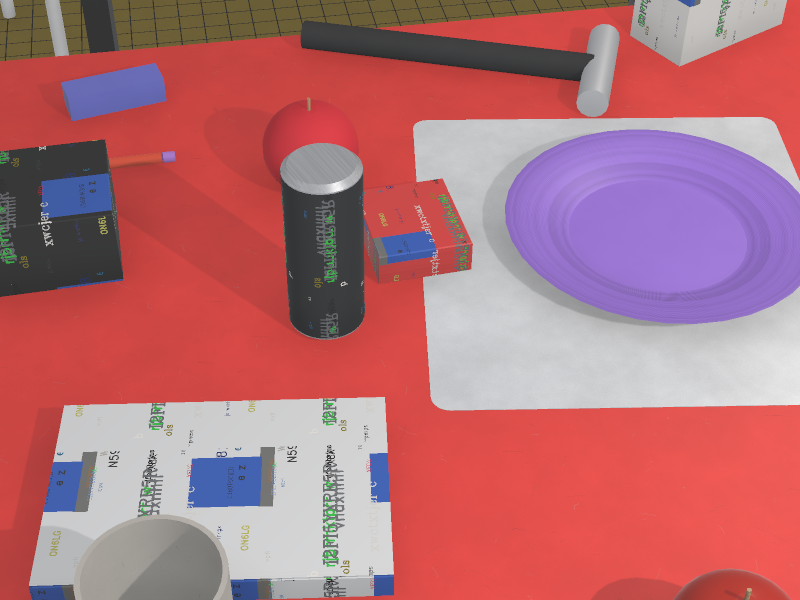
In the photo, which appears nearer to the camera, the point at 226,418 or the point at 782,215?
the point at 226,418

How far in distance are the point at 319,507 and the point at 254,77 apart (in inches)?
19.81

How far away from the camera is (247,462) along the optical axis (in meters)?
0.812

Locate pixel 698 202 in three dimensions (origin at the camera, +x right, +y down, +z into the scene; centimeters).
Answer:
(23.2, -7.6, 103.3)

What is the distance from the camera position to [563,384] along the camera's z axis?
890 mm

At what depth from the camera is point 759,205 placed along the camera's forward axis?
1.020 meters

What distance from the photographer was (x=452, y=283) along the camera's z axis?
38.01 inches

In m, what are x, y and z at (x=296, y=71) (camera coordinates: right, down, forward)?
(-0.092, -0.202, 1.176)

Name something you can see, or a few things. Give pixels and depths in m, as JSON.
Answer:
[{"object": "hammer", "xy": [482, 55], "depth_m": 1.161}, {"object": "can", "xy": [324, 239], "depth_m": 0.855}]

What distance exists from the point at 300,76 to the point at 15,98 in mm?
245

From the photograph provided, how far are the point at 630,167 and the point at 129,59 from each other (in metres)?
0.458

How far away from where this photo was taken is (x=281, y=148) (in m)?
1.001

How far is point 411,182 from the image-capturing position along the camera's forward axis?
3.465 ft

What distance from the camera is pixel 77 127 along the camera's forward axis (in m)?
1.109

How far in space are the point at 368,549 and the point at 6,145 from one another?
1.707 feet

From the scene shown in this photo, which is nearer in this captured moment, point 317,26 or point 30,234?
point 30,234

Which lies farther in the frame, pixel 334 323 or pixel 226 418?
pixel 334 323

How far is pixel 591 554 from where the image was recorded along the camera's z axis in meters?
0.786
